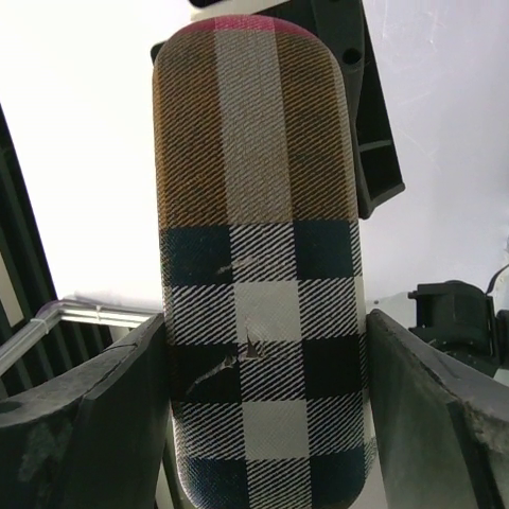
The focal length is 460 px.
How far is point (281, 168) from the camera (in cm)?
12.4
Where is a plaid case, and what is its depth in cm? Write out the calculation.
Location: (264, 304)
Endpoints: (163, 271), (359, 257)
Size in the image = sqrt((359 - 163)^2 + (271 - 257)^2) = 196 px
Actual size: about 5.5 cm
Depth = focal length * actual size / size in the image = 460 * 5.5 / 196 = 12.9 cm
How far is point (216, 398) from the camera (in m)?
0.122
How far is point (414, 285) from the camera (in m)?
0.813
